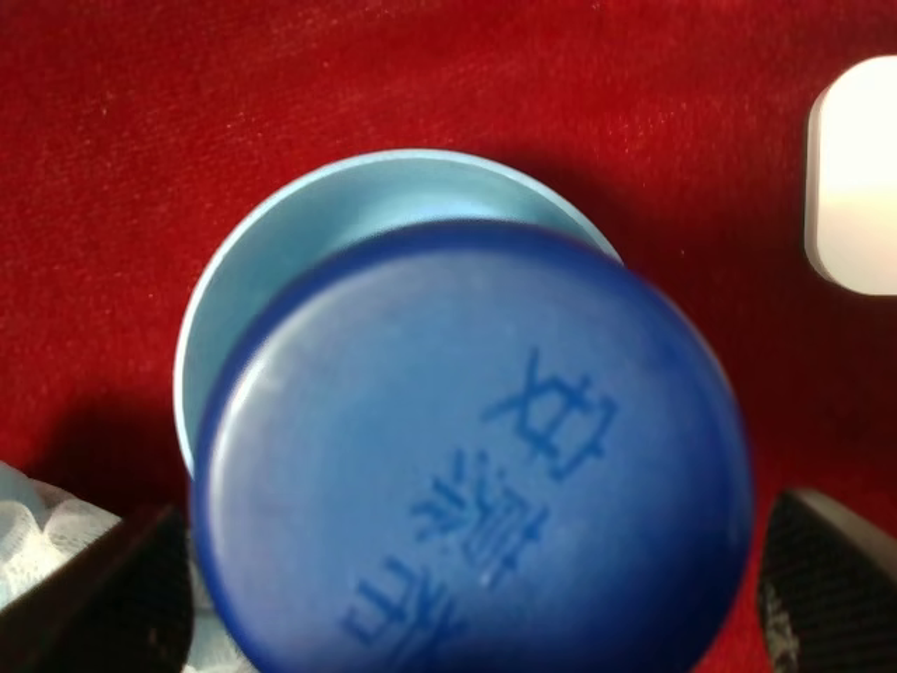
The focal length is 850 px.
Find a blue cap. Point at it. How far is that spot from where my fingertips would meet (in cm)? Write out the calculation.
Where the fingertips would meet: at (479, 549), depth ≈ 12.4 cm
Blue cap: at (471, 456), depth ≈ 7.2 cm
Forward = object depth − fingertip depth = 7.2 − 12.4 = -5.2 cm
Right of the fingertips ≈ -0.2 cm
Down from the fingertips ≈ -2.0 cm
Distance = √(forward² + right² + down²) = √((-5.2)² + (-0.2)² + (-2.0)²) = 5.6 cm
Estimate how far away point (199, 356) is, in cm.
19.8
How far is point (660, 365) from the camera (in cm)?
7.1
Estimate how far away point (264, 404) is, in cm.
7.2
